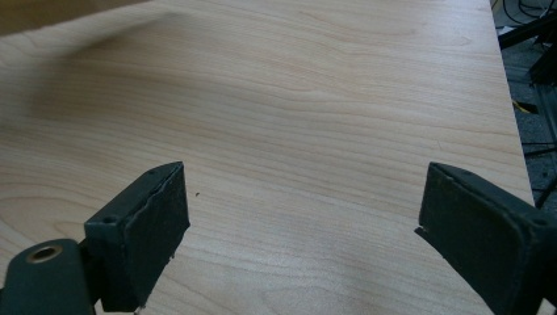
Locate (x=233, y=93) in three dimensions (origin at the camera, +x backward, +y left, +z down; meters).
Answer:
(-0.189, 0.030, -0.042)

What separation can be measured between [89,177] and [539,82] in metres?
1.293

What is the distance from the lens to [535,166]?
843mm

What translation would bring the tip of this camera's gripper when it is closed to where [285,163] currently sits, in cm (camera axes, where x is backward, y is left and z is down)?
(-4.4, 0.5, -0.3)

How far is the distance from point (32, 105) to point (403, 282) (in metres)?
0.240

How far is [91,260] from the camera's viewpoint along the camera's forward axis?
0.062 metres

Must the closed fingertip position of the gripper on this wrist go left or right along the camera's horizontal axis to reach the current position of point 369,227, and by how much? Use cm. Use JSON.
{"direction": "right", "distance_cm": 3.5}

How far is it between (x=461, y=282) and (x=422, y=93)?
0.117m

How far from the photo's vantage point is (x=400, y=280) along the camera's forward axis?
0.122 metres

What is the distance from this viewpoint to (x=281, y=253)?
129 millimetres

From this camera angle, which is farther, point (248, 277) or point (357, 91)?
point (357, 91)

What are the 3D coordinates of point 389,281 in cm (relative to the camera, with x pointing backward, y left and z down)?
(-12.1, -4.8, 5.3)

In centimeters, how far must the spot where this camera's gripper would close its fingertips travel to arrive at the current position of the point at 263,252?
4.3

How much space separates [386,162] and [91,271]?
140 millimetres

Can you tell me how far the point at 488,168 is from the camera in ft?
0.503

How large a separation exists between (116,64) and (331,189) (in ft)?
0.591

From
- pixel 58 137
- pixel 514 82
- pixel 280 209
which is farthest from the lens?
pixel 514 82

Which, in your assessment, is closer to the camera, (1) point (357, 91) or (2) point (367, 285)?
(2) point (367, 285)

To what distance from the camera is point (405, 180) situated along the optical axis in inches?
5.89

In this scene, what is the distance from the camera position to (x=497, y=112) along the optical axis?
0.580 ft

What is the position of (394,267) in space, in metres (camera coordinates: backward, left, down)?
(-0.125, -0.051, 0.048)

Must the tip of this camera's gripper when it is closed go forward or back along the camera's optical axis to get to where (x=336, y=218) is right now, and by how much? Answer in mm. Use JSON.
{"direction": "forward", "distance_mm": 26}

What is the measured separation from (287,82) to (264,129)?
0.146 ft

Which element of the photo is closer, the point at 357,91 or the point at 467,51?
the point at 357,91

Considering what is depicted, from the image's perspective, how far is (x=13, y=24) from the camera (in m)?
0.241

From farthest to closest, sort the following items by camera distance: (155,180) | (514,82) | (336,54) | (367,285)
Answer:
(514,82) > (336,54) > (367,285) > (155,180)

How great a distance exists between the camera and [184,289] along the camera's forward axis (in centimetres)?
12.0
